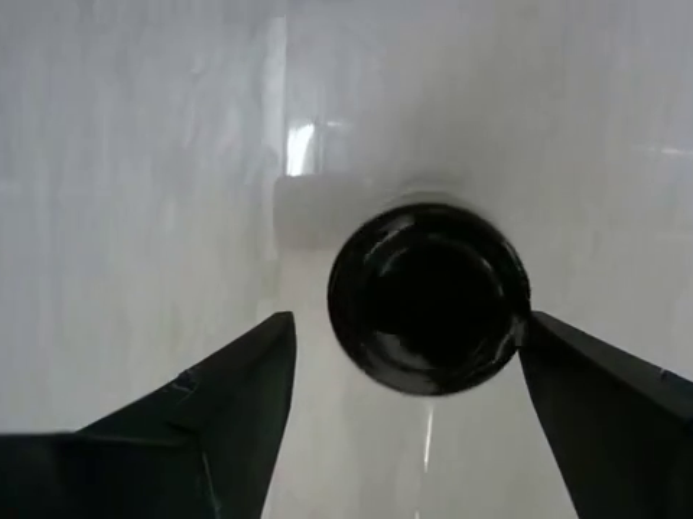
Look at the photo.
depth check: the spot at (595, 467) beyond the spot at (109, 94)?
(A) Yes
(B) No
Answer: (B)
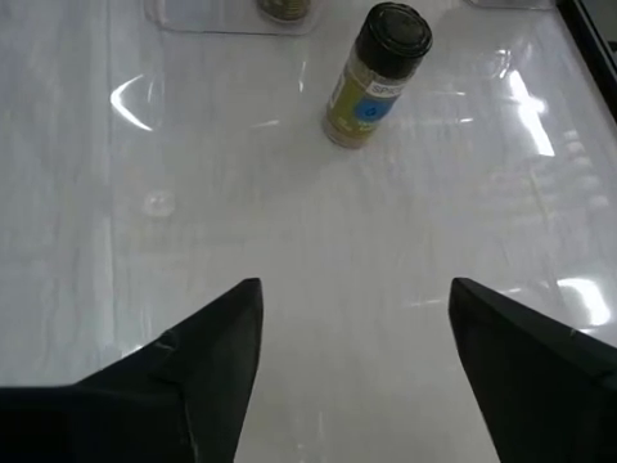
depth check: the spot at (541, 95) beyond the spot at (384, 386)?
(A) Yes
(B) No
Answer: (A)
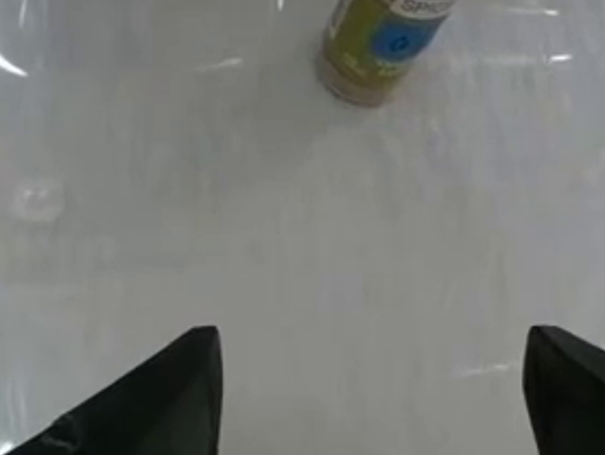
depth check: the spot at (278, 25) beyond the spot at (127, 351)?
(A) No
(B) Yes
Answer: (B)
